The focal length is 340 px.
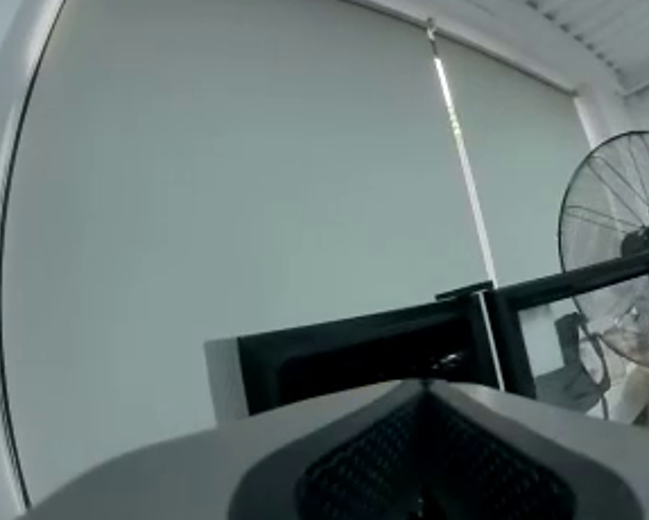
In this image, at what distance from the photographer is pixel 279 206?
1.147 m

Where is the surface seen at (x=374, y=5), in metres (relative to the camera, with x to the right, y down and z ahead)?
(0.199, -1.327, 1.490)

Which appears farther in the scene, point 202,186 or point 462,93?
point 462,93

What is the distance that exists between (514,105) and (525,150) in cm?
35.1

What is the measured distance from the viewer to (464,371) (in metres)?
0.517

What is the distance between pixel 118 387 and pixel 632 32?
4.031 meters

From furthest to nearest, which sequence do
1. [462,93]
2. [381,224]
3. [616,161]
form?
[462,93] → [381,224] → [616,161]

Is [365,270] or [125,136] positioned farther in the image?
[365,270]

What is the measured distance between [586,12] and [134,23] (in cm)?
296.0

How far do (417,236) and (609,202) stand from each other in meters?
0.734

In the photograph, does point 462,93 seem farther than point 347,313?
Yes

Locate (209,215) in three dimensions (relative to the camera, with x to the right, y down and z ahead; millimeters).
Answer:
(-355, -129, 1056)

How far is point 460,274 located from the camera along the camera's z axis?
54.56 inches

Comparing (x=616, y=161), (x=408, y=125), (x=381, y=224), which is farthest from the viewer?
(x=408, y=125)

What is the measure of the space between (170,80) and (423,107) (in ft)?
3.663

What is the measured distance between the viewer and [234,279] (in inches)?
41.31

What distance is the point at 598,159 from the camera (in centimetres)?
83.2

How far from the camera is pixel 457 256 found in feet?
4.594

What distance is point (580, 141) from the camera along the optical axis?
2170mm

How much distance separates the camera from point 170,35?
1.096 metres

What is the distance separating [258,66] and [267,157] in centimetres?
39.0

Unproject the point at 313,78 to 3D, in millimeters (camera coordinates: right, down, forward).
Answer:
(-72, -737, 1294)

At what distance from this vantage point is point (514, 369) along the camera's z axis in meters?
0.444
